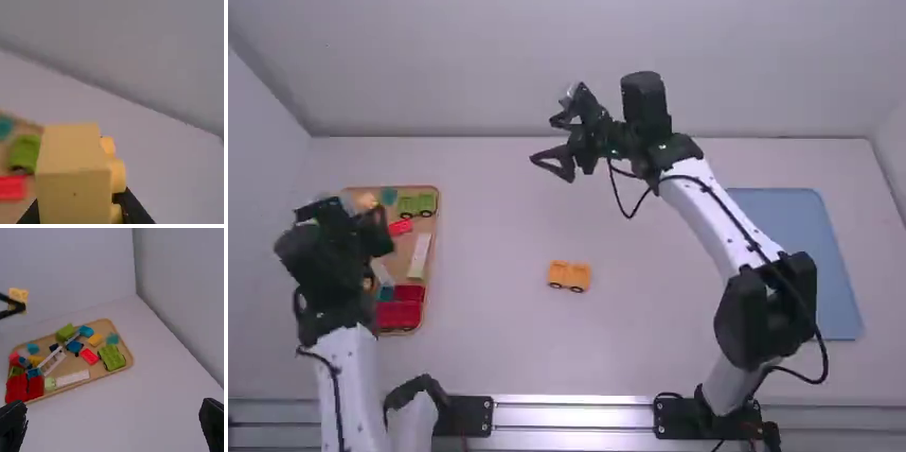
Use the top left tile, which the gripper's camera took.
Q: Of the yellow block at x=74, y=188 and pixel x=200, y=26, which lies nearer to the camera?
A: The yellow block at x=74, y=188, I think.
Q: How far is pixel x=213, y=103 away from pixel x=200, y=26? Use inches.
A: approx 7.1in
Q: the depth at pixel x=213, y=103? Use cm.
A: Looks like 55.0cm.
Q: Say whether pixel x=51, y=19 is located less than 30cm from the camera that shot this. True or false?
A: False.
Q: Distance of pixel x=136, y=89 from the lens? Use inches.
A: Roughly 22.2in.
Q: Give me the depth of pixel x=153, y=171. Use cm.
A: The camera is 44.9cm from pixel x=153, y=171.
